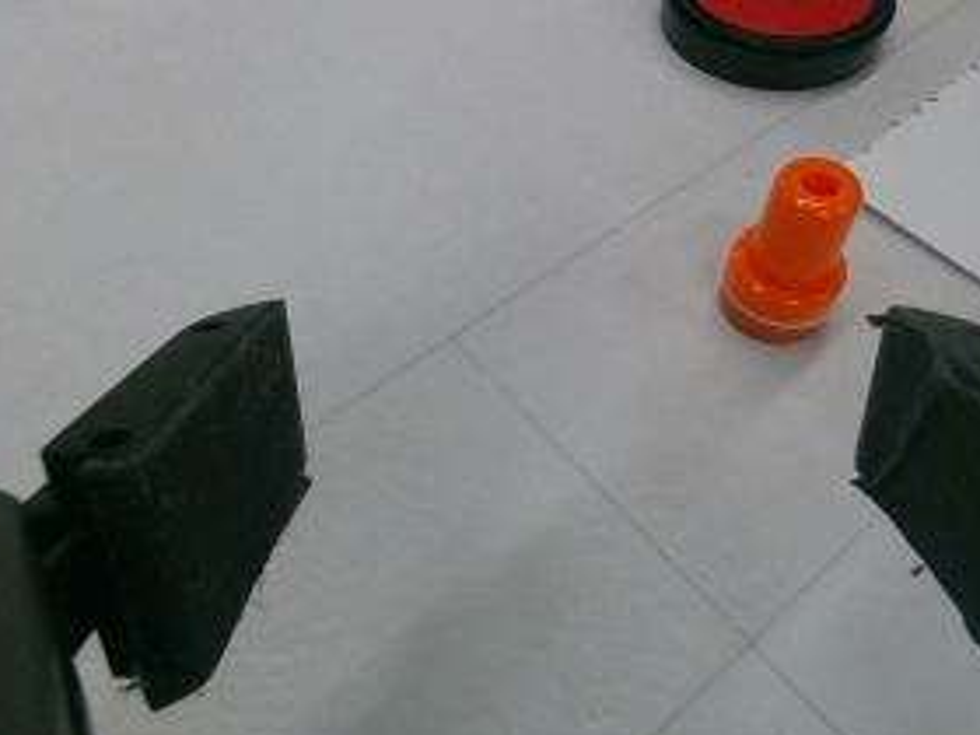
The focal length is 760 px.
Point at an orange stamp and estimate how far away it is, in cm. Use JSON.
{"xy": [792, 250], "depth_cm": 15.5}
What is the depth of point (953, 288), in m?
0.179
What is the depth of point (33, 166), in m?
0.201
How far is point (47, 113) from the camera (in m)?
0.212
